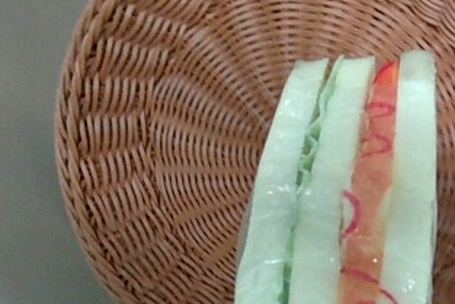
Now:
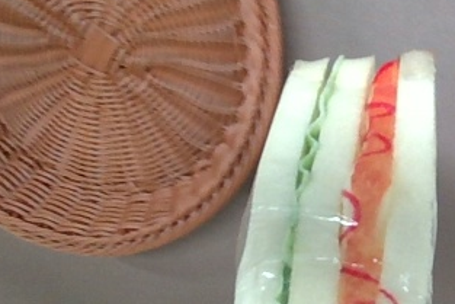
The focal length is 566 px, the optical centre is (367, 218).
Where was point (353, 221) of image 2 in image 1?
moved
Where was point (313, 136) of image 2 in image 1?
moved
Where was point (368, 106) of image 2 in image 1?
moved
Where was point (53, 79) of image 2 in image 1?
[238, 168]
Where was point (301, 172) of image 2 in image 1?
moved
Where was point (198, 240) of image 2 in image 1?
out of view
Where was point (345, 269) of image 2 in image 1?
moved
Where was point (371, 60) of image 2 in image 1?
moved
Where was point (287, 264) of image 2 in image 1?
moved
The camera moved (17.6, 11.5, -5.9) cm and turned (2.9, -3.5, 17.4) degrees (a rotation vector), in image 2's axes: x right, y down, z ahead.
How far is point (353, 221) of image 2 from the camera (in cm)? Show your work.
In image 1: it moved, so can't triangulate
Depth ~ 15.3 cm
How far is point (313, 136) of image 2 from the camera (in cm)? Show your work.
In image 1: it moved, so can't triangulate
Depth ~ 17.3 cm
